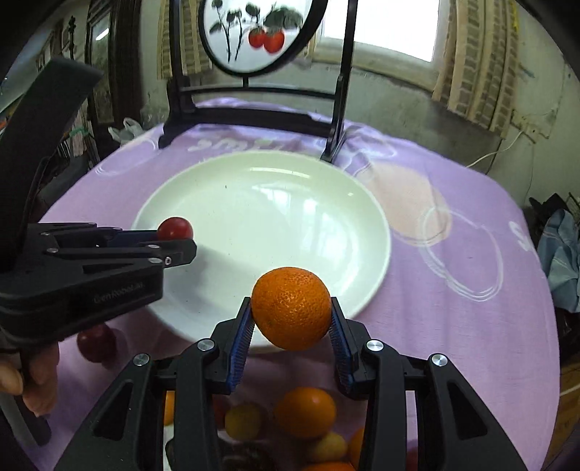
Is it the case that pixel [289, 148] lies farther from the camera than pixel [180, 251]? -> Yes
Estimate the distance between the camera and pixel [360, 267]. -> The camera is 19.2 cm from pixel [360, 267].
Depth to pixel [358, 376], please. -> 6.2 cm or so.
How far away does pixel [419, 354] sit from the point where this was shot? -> Looks like 15.2 cm.
What's the depth to pixel [201, 193]? -> 26.1 cm.
What's the range from the camera to pixel [160, 171]? -> It's roughly 30.5 cm from the lens.
